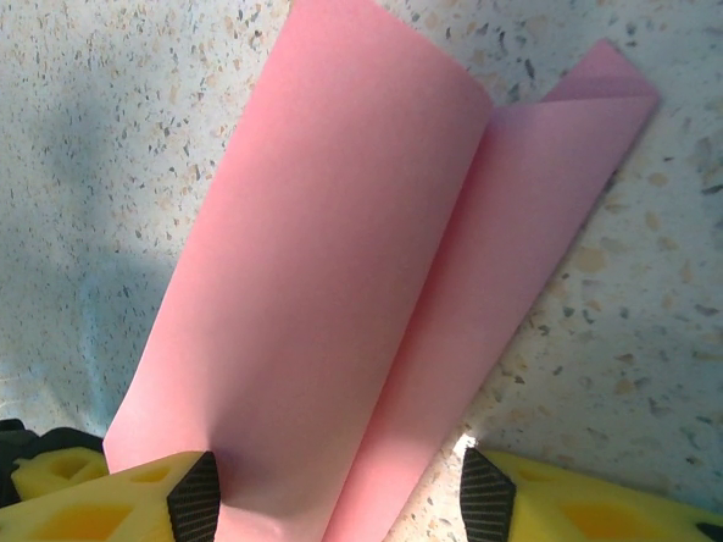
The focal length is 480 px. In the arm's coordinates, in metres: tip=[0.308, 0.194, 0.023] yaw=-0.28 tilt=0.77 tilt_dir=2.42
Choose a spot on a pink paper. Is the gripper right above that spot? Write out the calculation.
Pink paper: at (548, 155)
Where the gripper would land: (381, 450)
Error right in the image ≈ 0.031 m
Error up in the image ≈ 0.059 m
Image right, in the arm's axes = (cos(yaw), sin(yaw)) = (cos(-0.28), sin(-0.28)) = (0.961, -0.276)
Image up, in the arm's axes = (-sin(yaw), cos(yaw)) = (0.276, 0.961)
Move = error right · image right + error up · image up = 0.031 · (0.961, -0.276) + 0.059 · (0.276, 0.961) = (0.046, 0.048) m
Target = tip + move = (0.308, 0.194) + (0.046, 0.048) = (0.354, 0.242) m
Length of the move = √(0.046² + 0.048²) = 0.066 m
Lined up (within 0.02 m)? 0.066 ≥ 0.02, so no
